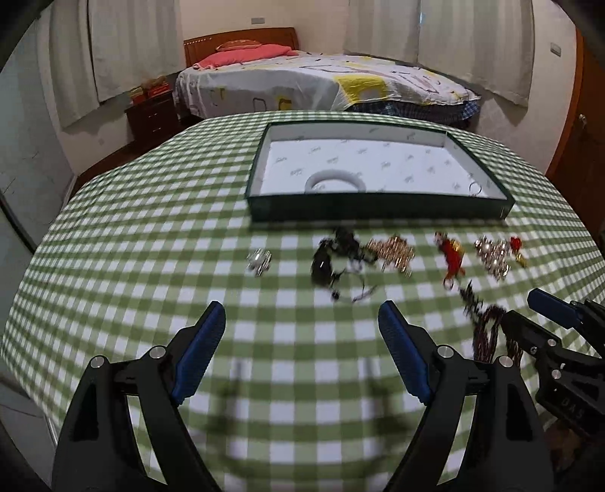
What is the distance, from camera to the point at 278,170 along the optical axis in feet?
0.973

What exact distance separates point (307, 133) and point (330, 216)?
0.203 meters

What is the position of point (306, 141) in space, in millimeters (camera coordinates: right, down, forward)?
(6, -168, 355)

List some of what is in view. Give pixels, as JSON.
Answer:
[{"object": "bangle", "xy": [335, 181]}]

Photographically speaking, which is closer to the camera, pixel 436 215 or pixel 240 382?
pixel 240 382

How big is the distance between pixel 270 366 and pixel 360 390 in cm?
6.2

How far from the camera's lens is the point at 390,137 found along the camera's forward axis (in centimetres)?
35.6

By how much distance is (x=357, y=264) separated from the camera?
0.194 metres

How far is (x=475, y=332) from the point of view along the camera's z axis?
14.1 centimetres

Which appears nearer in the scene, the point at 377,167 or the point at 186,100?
the point at 377,167

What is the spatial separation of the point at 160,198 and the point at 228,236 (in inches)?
5.72

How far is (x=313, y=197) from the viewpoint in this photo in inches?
8.10

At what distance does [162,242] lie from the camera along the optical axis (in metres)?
0.219

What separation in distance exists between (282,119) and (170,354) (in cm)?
54.3

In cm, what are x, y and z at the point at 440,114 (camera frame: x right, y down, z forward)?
(70.9, -66.5, 90.7)

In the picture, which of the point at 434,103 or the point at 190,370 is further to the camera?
the point at 434,103

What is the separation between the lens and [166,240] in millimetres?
221

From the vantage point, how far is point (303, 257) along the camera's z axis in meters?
0.201
